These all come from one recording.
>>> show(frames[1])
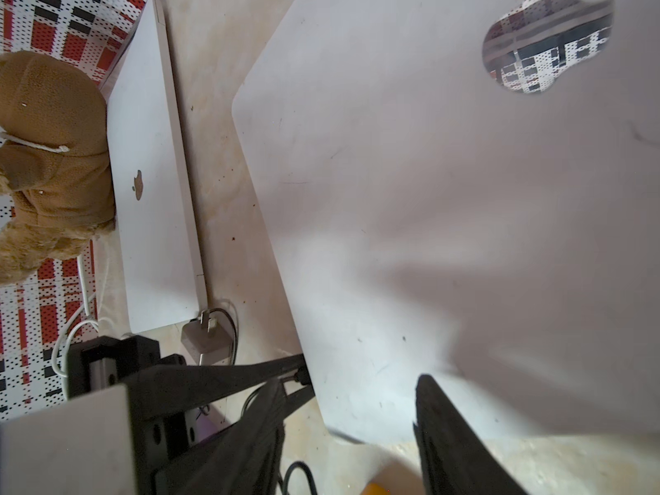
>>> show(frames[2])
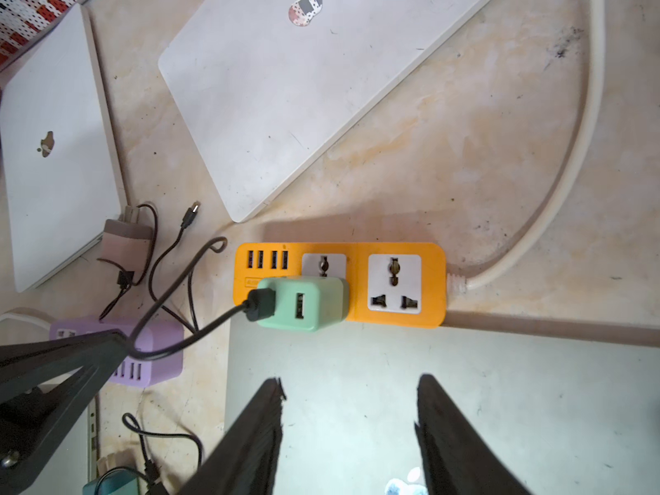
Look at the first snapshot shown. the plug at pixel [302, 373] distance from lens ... 17.1cm
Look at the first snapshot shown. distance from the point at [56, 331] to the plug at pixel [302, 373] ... 66.7cm
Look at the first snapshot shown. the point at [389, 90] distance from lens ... 11.9cm
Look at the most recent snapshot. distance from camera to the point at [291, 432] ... 21.1cm
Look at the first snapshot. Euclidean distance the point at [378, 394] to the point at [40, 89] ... 48.8cm
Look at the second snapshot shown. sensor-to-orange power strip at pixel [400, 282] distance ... 17.3cm
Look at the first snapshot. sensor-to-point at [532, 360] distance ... 8.9cm
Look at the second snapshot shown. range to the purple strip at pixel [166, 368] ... 26.6cm
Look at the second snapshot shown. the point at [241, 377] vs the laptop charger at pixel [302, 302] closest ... The laptop charger at pixel [302, 302]
